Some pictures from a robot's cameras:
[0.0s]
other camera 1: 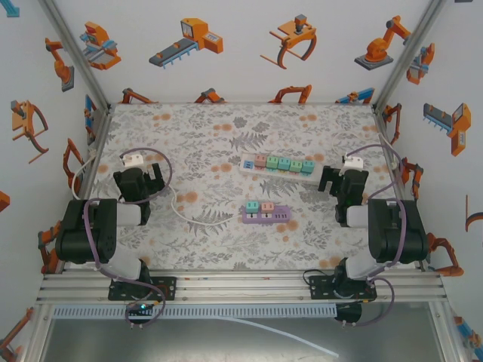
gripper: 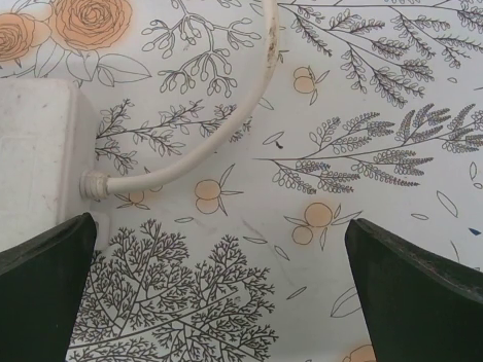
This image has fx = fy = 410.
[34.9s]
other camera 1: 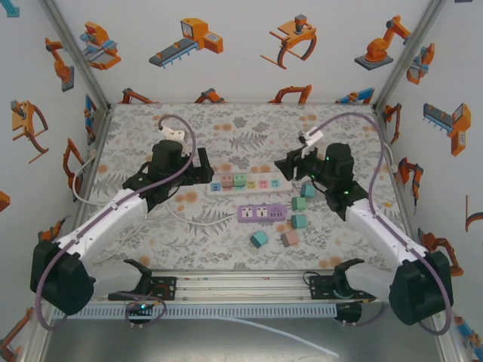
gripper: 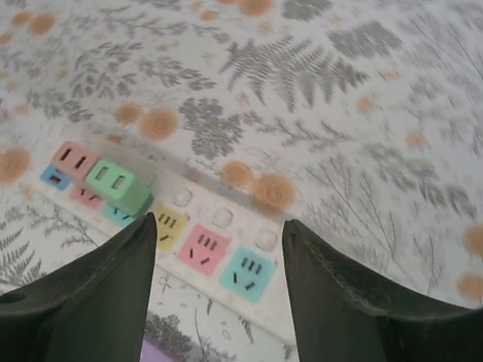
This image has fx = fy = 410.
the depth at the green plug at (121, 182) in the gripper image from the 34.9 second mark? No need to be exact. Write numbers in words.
three hundred seventeen millimetres

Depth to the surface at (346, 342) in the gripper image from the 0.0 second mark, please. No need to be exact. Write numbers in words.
one hundred sixty-one millimetres

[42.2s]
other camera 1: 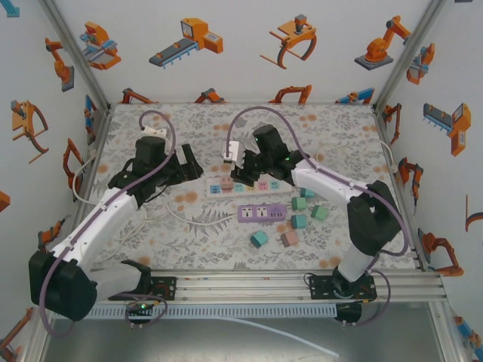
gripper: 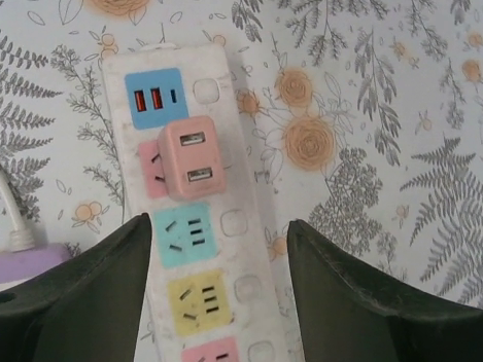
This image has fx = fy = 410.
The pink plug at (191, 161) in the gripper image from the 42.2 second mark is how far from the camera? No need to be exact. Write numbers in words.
two hundred millimetres

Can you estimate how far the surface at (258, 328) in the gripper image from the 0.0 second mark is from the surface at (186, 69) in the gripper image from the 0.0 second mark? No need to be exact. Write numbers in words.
one hundred eighteen millimetres

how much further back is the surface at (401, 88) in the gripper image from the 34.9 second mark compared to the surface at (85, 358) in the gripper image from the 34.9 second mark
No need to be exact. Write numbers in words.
three hundred thirty-two millimetres

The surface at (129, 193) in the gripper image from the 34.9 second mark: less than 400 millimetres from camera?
yes

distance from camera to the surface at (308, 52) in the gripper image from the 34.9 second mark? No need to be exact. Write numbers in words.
four hundred forty-four millimetres

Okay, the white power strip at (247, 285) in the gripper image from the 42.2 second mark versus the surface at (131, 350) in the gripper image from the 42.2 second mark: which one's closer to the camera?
the surface at (131, 350) in the gripper image from the 42.2 second mark

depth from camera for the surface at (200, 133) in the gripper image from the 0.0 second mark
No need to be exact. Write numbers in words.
one hundred seventy-nine millimetres

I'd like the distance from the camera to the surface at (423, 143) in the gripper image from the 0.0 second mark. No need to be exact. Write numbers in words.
one hundred eighty-three millimetres

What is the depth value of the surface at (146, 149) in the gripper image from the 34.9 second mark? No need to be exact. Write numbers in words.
four hundred twenty millimetres

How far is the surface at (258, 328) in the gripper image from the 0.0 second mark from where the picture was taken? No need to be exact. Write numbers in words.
one hundred sixty-one millimetres

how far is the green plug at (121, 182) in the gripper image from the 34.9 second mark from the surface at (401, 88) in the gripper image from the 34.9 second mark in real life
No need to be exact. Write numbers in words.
two hundred eighty-five millimetres

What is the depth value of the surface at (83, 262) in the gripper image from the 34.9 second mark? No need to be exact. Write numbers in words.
ninety-eight millimetres

